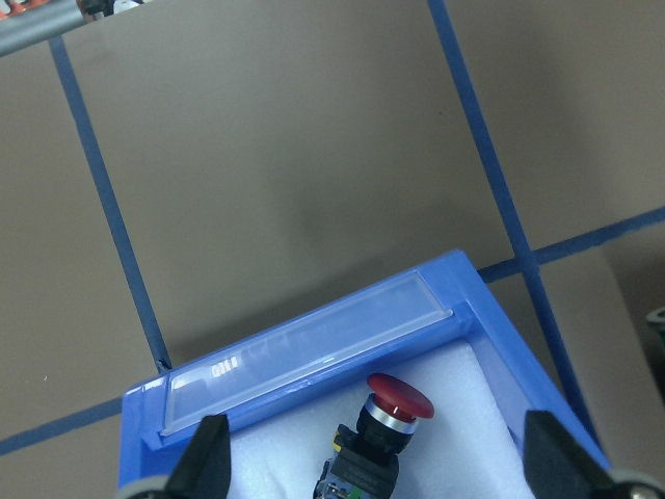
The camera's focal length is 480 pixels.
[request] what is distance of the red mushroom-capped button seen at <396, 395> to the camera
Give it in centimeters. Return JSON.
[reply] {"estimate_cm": 24.7}
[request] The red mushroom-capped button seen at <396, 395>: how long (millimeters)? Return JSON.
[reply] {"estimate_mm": 37}
